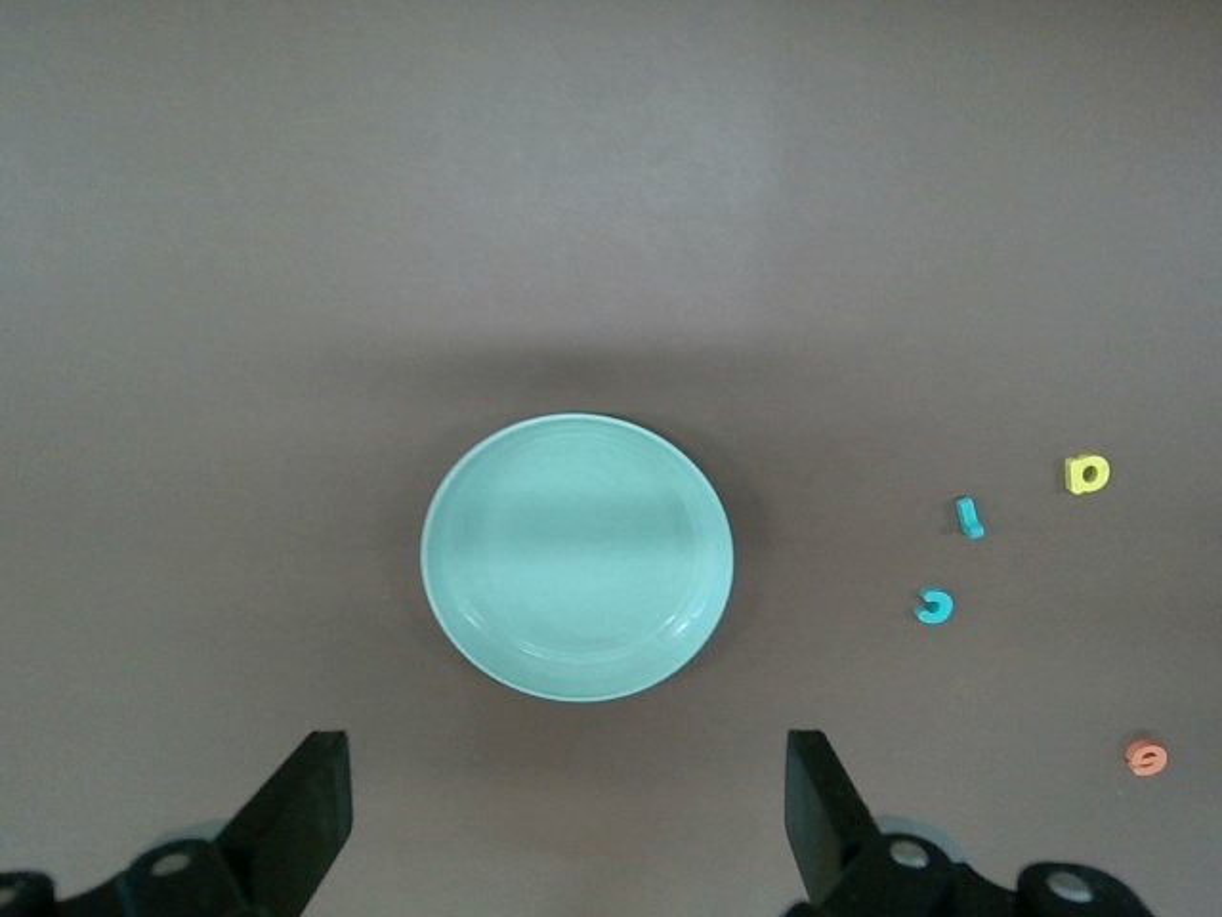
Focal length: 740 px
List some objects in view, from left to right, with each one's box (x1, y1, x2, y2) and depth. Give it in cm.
turquoise plate: [422, 413, 733, 701], 48.8 cm
blue plastic letter: [915, 586, 955, 625], 50.2 cm
blue plastic letter: [957, 497, 985, 539], 48.0 cm
yellow plastic letter: [1065, 455, 1109, 495], 47.8 cm

